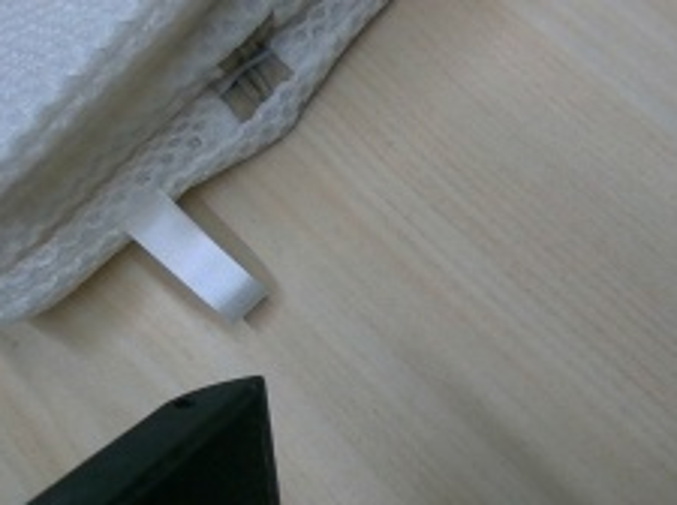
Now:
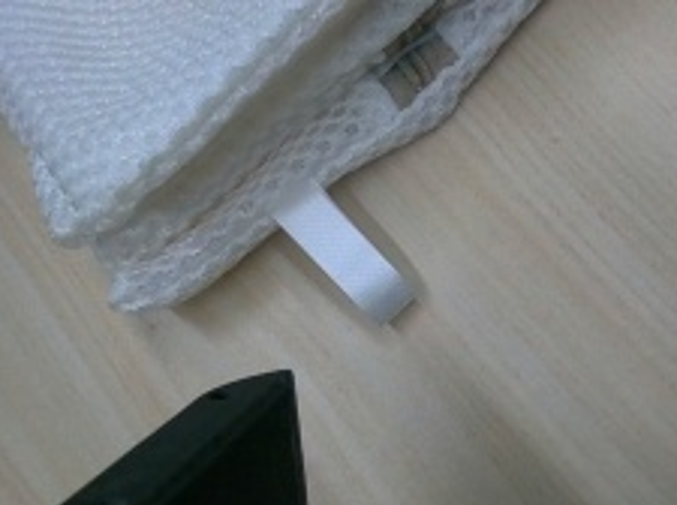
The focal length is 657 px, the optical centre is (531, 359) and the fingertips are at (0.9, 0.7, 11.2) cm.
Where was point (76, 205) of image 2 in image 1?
out of view
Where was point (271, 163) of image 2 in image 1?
[118, 177]
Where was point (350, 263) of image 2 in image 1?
[204, 268]
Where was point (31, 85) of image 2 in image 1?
out of view
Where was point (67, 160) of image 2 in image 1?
out of view
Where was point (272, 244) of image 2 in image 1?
[128, 256]
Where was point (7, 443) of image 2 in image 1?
out of view
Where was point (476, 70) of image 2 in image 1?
[313, 84]
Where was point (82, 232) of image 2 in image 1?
out of view
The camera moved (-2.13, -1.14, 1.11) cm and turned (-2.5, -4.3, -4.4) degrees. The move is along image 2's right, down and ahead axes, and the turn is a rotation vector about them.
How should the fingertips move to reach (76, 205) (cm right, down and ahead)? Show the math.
Match in image 1: out of view, so can't triangulate
Estimated depth ≈ 11.9 cm
Right of the camera = (x - centre x) × depth / focal length = (76 - 531) × 11.9 / 657 = -8.2 cm
Down from the camera = (y - centre y) × depth / focal length = (205 - 359) × 11.9 / 657 = -2.8 cm
From the fingertips = (right, down, depth) - fingertips = (-8.2, -2.8, 11.9) - (0.9, 0.7, 11.2) = (-9.1, -3.5, 0.7) cm
Between the fingers? no
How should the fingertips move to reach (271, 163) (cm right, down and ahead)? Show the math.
Match in image 1: (118, 177)
Lens distortion: small
Corrected for the turn = (118, 177) rotated by (2.5, 4.3, 4.4) degrees = (194, 126)
Disparity in x = 194 - 271 = -77 px
Pixels from centre = 194 - 531 = -337 px
Depth = (focal length × move right - pixels from centre × move ahead) / disparity = (657 × (-2.13) - (-337) × 1.11) / (-77) = (-1399.41 - (-374.07)) / (-77) = -1025.34 / (-77) = 13.3 cm
Right of the camera = (x - centre x) × depth / focal length = (271 - 531) × 13.3 / 657 = -5.3 cm
Down from the camera = (y - centre y) × depth / focal length = (163 - 359) × 13.3 / 657 = -4.0 cm
From the fingertips = (right, down, depth) - fingertips = (-5.3, -4.0, 13.3) - (0.9, 0.7, 11.2) = (-6.2, -4.7, 2.1) cm
Between the fingers? no
